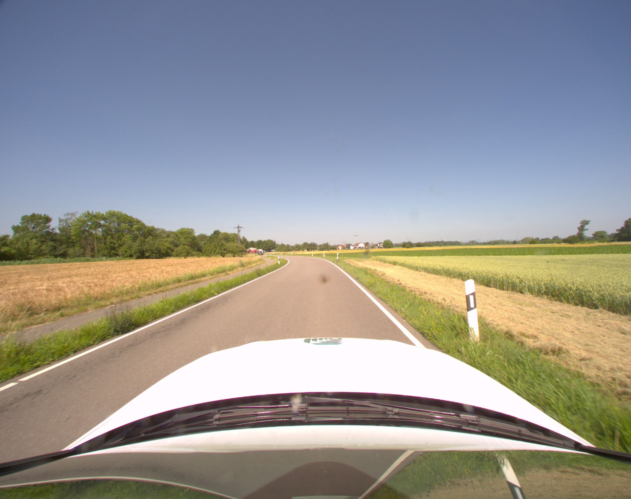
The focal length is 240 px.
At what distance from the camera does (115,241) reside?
78.4m

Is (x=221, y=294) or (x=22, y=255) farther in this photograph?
(x=22, y=255)

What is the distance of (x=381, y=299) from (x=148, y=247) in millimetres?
89325

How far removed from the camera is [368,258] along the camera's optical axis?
4587 cm

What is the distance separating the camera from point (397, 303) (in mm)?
5951

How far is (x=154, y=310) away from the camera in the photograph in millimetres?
6321

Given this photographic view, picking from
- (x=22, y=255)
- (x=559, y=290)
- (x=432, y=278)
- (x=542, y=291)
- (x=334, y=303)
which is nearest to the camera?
(x=334, y=303)

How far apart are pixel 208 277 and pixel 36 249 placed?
81769 millimetres

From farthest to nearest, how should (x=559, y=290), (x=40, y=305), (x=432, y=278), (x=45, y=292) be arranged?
(x=432, y=278), (x=45, y=292), (x=559, y=290), (x=40, y=305)

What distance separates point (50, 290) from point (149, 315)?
8702 mm

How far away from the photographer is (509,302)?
8426 millimetres

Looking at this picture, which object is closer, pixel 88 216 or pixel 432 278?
pixel 432 278

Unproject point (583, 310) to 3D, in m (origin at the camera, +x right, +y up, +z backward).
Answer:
(7.81, -1.82, -7.01)

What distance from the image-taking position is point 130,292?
1145 centimetres

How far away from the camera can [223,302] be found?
24.7 feet

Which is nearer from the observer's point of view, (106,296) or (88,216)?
(106,296)

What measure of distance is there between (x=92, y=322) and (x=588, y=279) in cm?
1611

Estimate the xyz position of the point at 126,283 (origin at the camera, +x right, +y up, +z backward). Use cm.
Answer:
(-978, -179, -1192)

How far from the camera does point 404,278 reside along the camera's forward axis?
15.1m

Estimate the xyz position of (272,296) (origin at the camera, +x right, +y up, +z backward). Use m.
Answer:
(-1.64, -1.62, -8.05)

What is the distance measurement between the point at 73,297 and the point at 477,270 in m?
19.6

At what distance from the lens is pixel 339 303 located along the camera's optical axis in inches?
257

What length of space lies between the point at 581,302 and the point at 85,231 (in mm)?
109149
